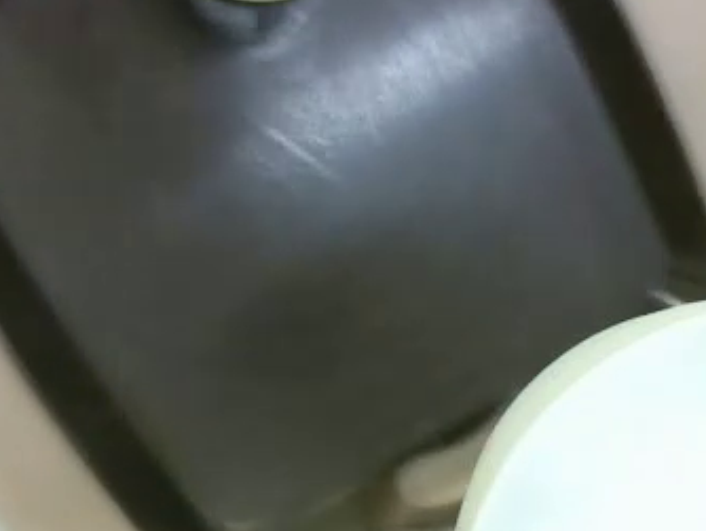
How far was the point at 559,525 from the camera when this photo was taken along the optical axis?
0.151 metres

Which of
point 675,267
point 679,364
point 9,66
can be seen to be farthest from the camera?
point 675,267

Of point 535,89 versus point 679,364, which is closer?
point 679,364

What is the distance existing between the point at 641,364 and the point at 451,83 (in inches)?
7.71

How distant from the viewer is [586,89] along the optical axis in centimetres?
32.0

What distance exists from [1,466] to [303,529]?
0.140 m

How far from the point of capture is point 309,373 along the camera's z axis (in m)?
0.322

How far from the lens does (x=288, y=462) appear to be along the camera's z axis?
0.328 meters

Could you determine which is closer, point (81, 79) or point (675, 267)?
point (81, 79)

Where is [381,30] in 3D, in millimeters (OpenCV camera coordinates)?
(10, -95, 302)

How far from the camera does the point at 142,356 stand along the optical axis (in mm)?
310

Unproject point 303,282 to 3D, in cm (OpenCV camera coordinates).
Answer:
(-2.1, 0.7, 31.5)

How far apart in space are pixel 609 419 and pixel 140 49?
22.9 centimetres

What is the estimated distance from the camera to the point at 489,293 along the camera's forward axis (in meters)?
0.329

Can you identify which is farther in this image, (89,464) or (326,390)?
(326,390)

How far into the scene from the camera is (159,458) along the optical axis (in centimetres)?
31.9

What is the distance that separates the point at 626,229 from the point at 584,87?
6.8 centimetres

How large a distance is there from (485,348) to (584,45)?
0.460 feet

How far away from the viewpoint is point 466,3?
30.5 cm

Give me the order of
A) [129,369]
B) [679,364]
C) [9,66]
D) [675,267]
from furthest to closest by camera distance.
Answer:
1. [675,267]
2. [129,369]
3. [9,66]
4. [679,364]

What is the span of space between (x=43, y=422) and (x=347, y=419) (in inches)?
5.26

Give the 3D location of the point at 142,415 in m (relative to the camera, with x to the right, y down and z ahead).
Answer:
(-0.090, 0.063, 0.314)

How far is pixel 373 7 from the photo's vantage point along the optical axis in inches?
11.80
